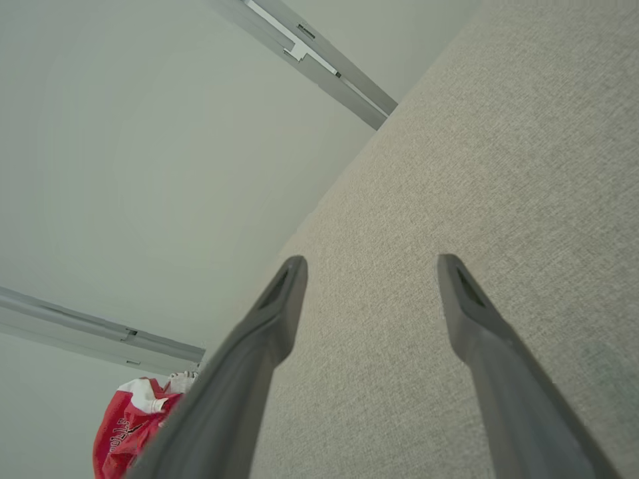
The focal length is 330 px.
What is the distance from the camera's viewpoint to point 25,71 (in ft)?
2.205

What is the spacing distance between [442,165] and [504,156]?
0.185 feet

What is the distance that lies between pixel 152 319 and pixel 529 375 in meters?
1.219

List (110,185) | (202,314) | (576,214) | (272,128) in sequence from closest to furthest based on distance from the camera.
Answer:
(576,214), (272,128), (110,185), (202,314)

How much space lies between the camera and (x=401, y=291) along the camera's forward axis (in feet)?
0.738

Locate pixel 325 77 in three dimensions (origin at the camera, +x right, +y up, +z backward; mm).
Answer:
(13, 333, -673)

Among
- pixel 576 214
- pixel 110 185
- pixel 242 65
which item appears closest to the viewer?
pixel 576 214

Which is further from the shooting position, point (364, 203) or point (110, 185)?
point (110, 185)

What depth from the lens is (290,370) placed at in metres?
0.311

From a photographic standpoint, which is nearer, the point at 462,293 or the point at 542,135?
the point at 462,293

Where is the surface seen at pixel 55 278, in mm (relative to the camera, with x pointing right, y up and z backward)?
(-748, -111, -1007)

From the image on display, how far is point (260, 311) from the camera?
88mm

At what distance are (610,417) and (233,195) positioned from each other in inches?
32.13

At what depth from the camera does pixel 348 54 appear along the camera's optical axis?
0.644 m

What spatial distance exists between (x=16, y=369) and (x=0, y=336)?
0.101 m

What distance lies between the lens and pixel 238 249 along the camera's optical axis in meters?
0.941

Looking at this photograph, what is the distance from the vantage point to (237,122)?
73.2 centimetres

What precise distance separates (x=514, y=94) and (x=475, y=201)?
0.086 meters

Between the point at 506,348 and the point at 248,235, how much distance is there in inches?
34.50

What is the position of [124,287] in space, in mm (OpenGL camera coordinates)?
(-569, -140, -1027)

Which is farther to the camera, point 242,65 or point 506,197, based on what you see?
point 242,65

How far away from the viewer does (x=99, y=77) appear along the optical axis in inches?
26.83

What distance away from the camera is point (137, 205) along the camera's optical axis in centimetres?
86.2
